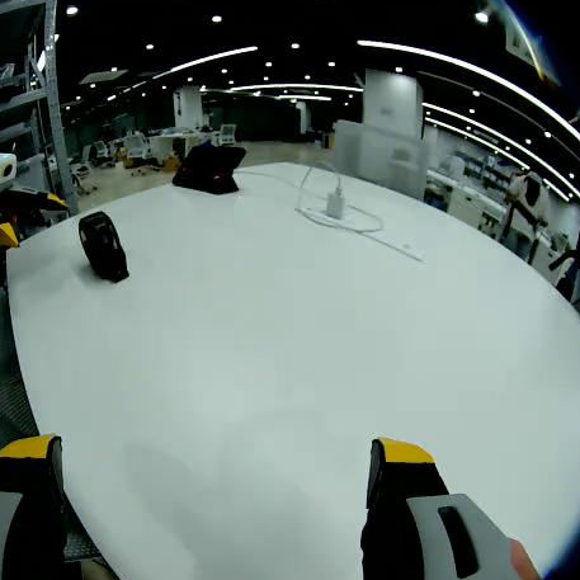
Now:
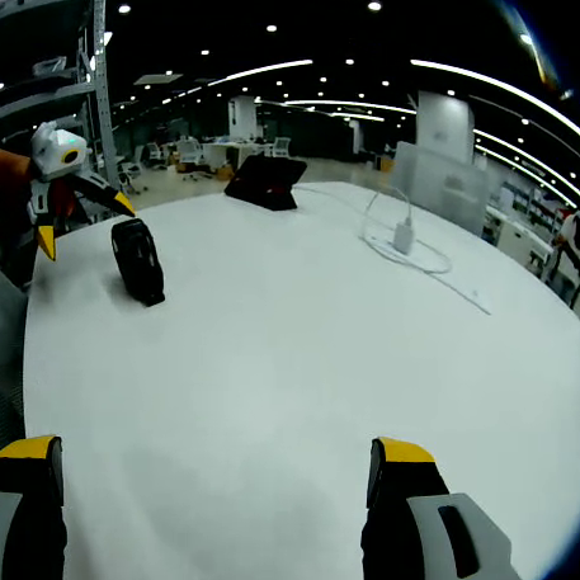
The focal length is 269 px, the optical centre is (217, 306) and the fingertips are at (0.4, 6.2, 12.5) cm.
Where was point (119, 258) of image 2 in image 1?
[87, 246]
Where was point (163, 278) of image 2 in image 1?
[125, 258]
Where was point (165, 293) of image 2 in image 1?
[129, 270]
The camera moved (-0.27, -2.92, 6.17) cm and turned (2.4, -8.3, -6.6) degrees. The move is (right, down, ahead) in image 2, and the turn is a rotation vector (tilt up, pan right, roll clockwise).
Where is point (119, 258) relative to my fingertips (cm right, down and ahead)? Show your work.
In image 1: (87, 246)
Lens distortion: too large to triangulate
Depth ≈ 30.7 cm
Right of the camera ≈ -11.8 cm
Down from the camera ≈ -5.9 cm
From the fingertips = (right, down, depth) - fingertips = (-11.8, -5.9, 30.7) - (0.4, 6.2, 12.5) = (-12.2, -12.1, 18.2) cm
Would the fingertips close on that exact spot? no
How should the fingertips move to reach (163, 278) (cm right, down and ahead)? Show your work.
In image 1: (125, 258)
Lens distortion: too large to triangulate
Depth ≈ 31.5 cm
Right of the camera = (x - centre x) × depth / focal length = (163 - 217) × 31.5 / 269 = -6.3 cm
Down from the camera = (y - centre y) × depth / focal length = (278 - 306) × 31.5 / 269 = -3.3 cm
From the fingertips = (right, down, depth) - fingertips = (-6.3, -3.3, 31.5) - (0.4, 6.2, 12.5) = (-6.7, -9.5, 19.0) cm
Would the fingertips close on that exact spot? no
